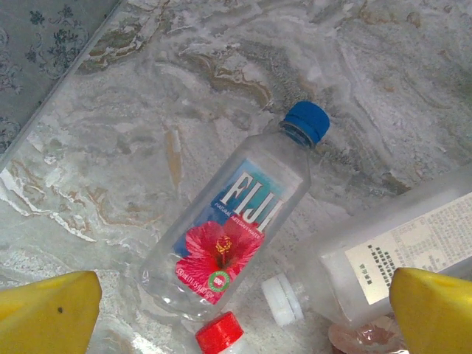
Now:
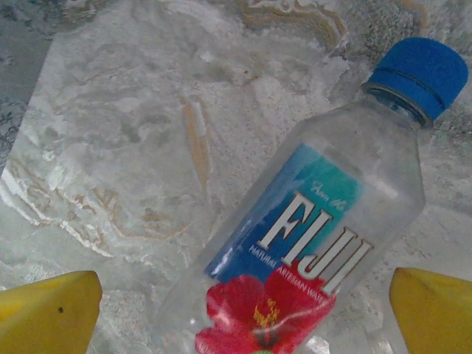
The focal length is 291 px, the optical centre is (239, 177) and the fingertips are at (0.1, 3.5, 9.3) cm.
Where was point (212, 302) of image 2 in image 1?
[189, 239]
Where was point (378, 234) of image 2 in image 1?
[287, 195]
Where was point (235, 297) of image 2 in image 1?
[204, 235]
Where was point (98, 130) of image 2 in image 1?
[97, 143]
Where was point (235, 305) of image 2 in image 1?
[204, 240]
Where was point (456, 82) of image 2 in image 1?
[324, 126]
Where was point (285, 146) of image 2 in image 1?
[237, 150]
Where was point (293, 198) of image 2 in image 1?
[241, 174]
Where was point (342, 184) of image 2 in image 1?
[268, 168]
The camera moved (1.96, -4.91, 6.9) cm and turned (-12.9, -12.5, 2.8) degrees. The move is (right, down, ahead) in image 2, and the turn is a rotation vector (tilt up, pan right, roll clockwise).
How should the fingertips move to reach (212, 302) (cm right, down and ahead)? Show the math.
In image 1: (189, 239)
Lens distortion: small
Corrected for the turn = (189, 239) rotated by (12.9, 12.5, -2.8) degrees = (255, 173)
Parallax in y = 173 − 302 = -129 px
Pixels from centre = 173 − 177 = -4 px
Depth = (focal length × move down − pixels from centre × move ahead) ÷ parallax = (291 × (-4.91) − (-4) × 6.9) ÷ (-129) = (-1428.81 − (-27.6)) ÷ (-129) = -1401.21 ÷ (-129) = 10.9 cm
Right of the camera = (x − centre x) × depth ÷ focal length = (212 − 239) × 10.9 ÷ 291 = -1.0 cm
Down from the camera = (y − centre y) × depth ÷ focal length = (302 − 177) × 10.9 ÷ 291 = 4.7 cm
From the fingertips = (right, down, depth) − fingertips = (-1.0, 4.7, 10.9) − (0.1, 3.5, 9.3) = (-1.1, 1.2, 1.6) cm
If I closed now, would that point be between the fingertips? maybe
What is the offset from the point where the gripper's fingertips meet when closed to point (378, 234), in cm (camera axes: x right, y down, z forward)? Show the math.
In image 1: (287, 195)
Lens distortion: small
Corrected for the turn = (287, 195) rotated by (12.9, 12.5, -2.8) degrees = (356, 124)
Parallax in y = 124 − 234 = -110 px
Pixels from centre = 124 − 177 = -53 px
Depth = (focal length × move down − pixels from centre × move ahead) ÷ parallax = (291 × (-4.91) − (-53) × 6.9) ÷ (-110) = (-1428.81 − (-365.7)) ÷ (-110) = -1063.11 ÷ (-110) = 9.7 cm
Right of the camera = (x − centre x) × depth ÷ focal length = (378 − 239) × 9.7 ÷ 291 = 4.6 cm
Down from the camera = (y − centre y) × depth ÷ focal length = (234 − 177) × 9.7 ÷ 291 = 1.9 cm
From the fingertips = (right, down, depth) − fingertips = (4.6, 1.9, 9.7) − (0.1, 3.5, 9.3) = (4.5, -1.6, 0.4) cm
If I closed now, would that point be between the fingertips? maybe
